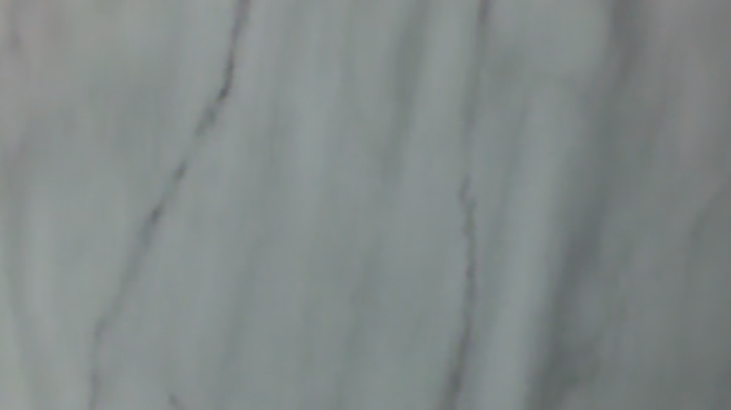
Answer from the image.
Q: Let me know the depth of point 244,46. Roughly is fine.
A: 37 cm
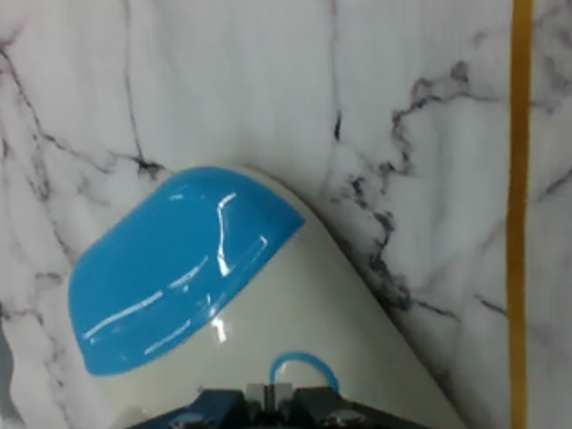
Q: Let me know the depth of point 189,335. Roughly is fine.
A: 31 cm
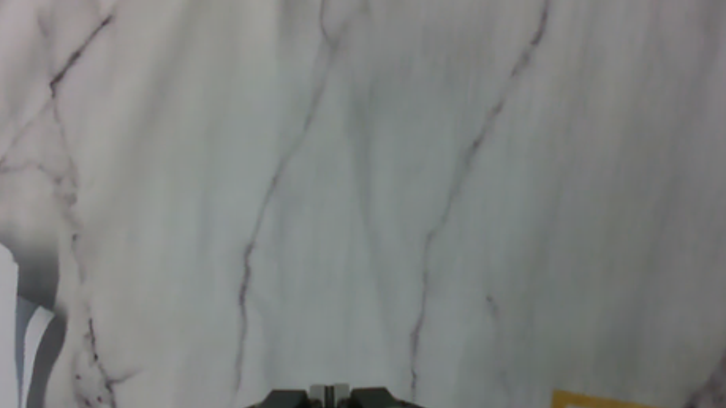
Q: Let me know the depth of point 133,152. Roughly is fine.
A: 35 cm
